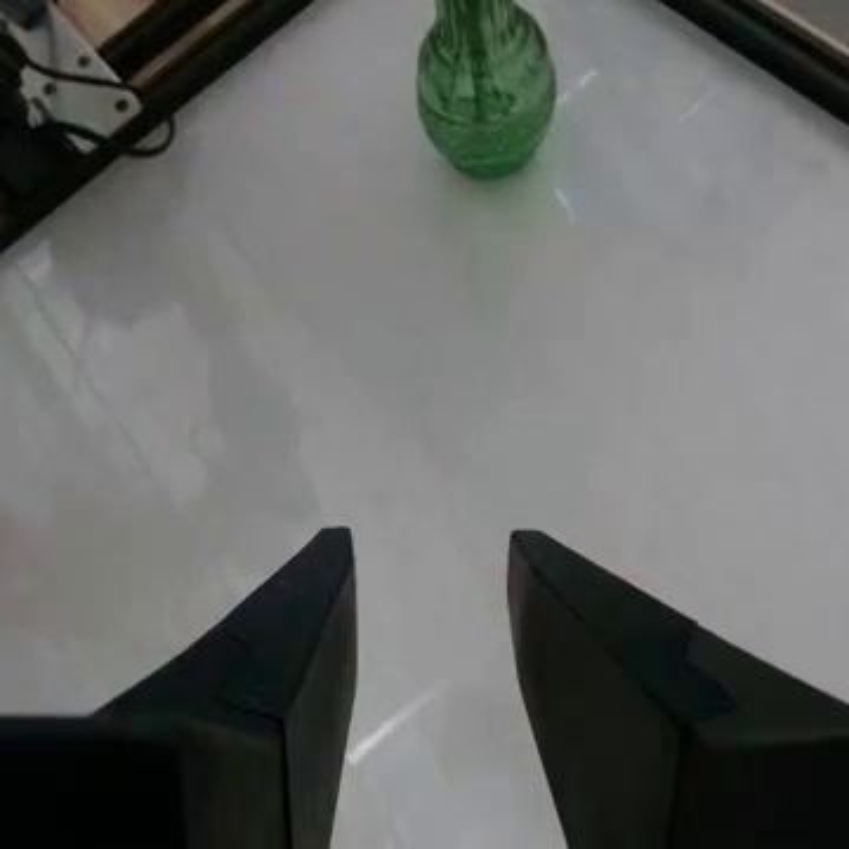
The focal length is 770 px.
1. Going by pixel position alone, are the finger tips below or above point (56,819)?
above
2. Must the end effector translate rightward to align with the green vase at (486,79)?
yes
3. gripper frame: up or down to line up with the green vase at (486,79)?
up
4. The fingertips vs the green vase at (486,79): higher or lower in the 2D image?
lower
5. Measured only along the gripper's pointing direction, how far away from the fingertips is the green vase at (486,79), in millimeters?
321 mm
